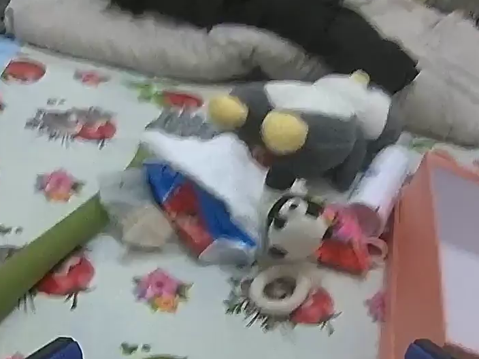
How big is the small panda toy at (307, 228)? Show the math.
Actual span: about 7.0 cm
Edges: (264, 227), (332, 229)
Span in pixels = sqrt((332 - 264)^2 + (229 - 227)^2) = 68 px
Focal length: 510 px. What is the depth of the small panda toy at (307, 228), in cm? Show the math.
Depth = focal length * actual span / span in pixels = 510 * 7.0 / 68 = 52.5 cm
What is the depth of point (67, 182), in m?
0.569
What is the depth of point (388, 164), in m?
0.711
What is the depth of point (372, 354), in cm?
50.1
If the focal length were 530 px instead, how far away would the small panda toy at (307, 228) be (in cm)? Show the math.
Depth = focal length * actual span / span in pixels = 530 * 7.0 / 68 = 54.6 cm
